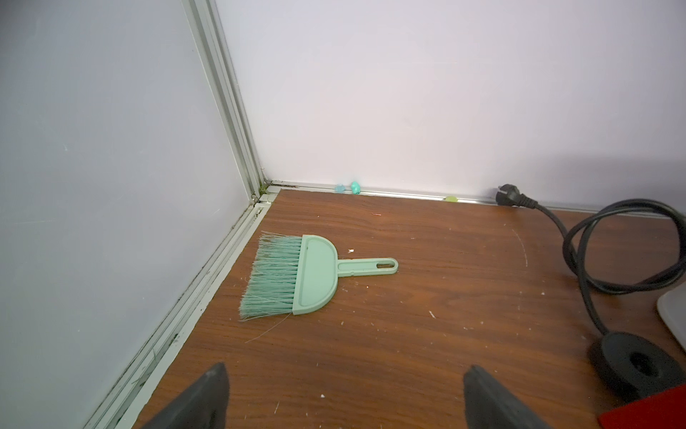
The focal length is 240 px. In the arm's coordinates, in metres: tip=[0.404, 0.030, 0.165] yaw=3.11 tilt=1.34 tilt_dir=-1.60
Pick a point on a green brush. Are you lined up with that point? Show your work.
Green brush: pixel (297, 276)
Going straight down, the gripper lands: below the picture
Error right in the picture ~ -0.057 m
Error up in the picture ~ 0.150 m
Picture right, in the arm's axes = (cos(yaw), sin(yaw)) = (cos(3.11), sin(3.11)) = (-1.000, 0.032)
Picture up, in the arm's axes = (-sin(yaw), cos(yaw)) = (-0.032, -1.000)
Move = error right * picture right + error up * picture up = -0.057 * (-1.000, 0.032) + 0.150 * (-0.032, -1.000) = (0.052, -0.152) m
Target = tip + move = (0.404, 0.030) + (0.052, -0.152) = (0.456, -0.122) m
Length of the move = sqrt(0.052**2 + (-0.152)**2) = 0.161 m
Lined up (within 0.02 m)? 0.161 >= 0.02, so no
